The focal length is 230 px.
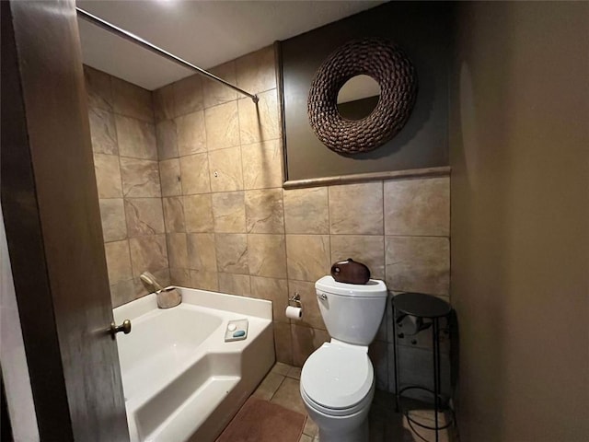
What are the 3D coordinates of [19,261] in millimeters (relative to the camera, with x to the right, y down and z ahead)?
(-397, 59, 330)

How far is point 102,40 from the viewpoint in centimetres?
143

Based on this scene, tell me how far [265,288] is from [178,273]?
3.11 feet

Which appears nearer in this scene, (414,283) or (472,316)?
(472,316)

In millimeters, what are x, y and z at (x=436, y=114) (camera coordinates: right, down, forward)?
(766, -573, 1230)

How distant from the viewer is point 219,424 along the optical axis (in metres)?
1.25

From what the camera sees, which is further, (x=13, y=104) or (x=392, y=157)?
(x=392, y=157)

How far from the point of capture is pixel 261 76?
161cm

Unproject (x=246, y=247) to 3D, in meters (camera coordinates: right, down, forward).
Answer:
(-0.38, 0.21, 1.80)

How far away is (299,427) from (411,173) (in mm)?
1556

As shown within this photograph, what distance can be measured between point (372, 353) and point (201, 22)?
2269 millimetres

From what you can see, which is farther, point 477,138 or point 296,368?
point 296,368

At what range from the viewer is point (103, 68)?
169cm

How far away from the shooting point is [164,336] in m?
1.92

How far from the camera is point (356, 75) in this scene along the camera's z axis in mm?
1354

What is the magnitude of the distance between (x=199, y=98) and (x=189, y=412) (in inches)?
83.1

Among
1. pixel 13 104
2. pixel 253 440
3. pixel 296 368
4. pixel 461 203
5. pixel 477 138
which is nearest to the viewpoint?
pixel 13 104

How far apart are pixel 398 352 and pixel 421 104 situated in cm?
146

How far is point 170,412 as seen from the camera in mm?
1193

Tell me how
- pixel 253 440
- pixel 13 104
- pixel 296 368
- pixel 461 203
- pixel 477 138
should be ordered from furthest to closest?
1. pixel 296 368
2. pixel 253 440
3. pixel 461 203
4. pixel 477 138
5. pixel 13 104

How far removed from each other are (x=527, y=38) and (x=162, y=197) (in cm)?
238

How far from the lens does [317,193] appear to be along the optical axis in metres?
1.52

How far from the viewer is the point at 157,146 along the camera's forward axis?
2082 mm
